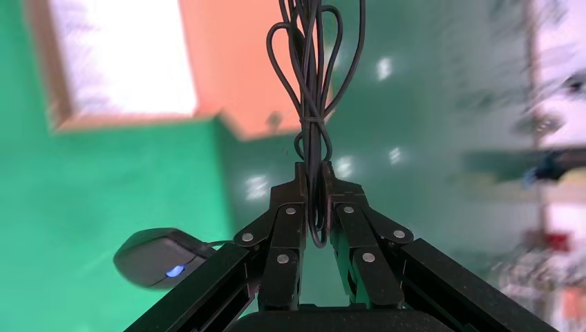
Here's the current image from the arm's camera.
Where along the depth axis is point (311, 135), counting from the camera (centimeters)? 14.4 cm.
Point (260, 266) closer than point (287, 171)? (Y/N) Y.
Measure point (287, 171) to point (113, 123), straight line. Measure in centimeters. 24.0 cm.
How far is point (210, 111) from point (311, 135) (centimeters)? 27.5 cm.
How much distance separates the camera from point (113, 123) (centimeters)? 32.0 cm.
Now find how far point (65, 126) is from point (46, 46). Measure in centimeters. 7.5 cm.
How far does point (65, 126) lie from the point of view of this shot (centimeters)? 29.6 cm.
